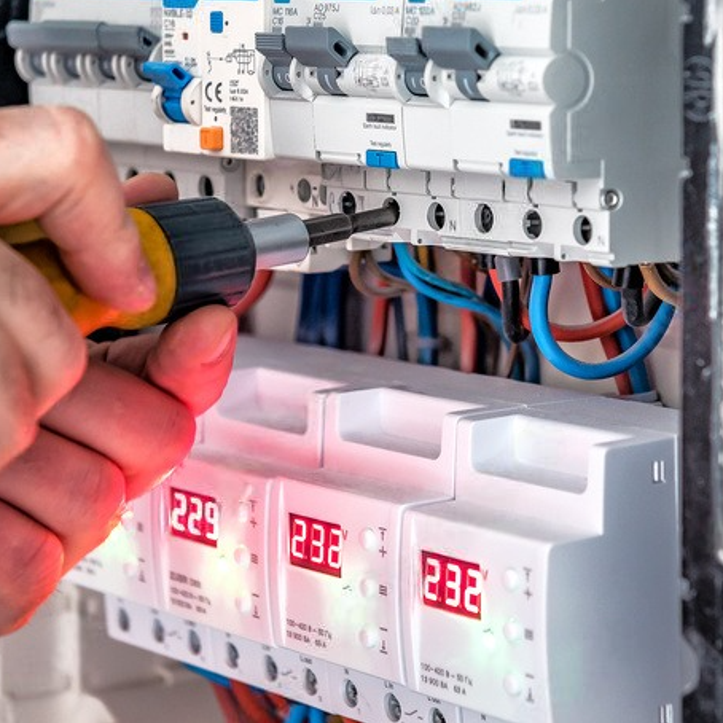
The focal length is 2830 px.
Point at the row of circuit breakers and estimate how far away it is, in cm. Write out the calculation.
Position in the image: (389, 66)
Opposite edges: (11, 27), (680, 99)
Size in pixels = sqrt((680 - 11)^2 + (99 - 27)^2) = 673 px
True size ≈ 17.7 cm
Depth = focal length * true size / size in pixels = 2830 * 17.7 / 673 = 74.4 cm
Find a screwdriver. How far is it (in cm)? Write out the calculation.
Position in the image: (193, 255)
Opposite edges: (43, 277), (394, 223)
Size in pixels = sqrt((394 - 43)^2 + (277 - 223)^2) = 355 px
True size ≈ 8.2 cm
Depth = focal length * true size / size in pixels = 2830 * 8.2 / 355 = 65.4 cm
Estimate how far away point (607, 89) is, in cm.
70.3
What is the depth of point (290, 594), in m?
0.77
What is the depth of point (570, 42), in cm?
69.6
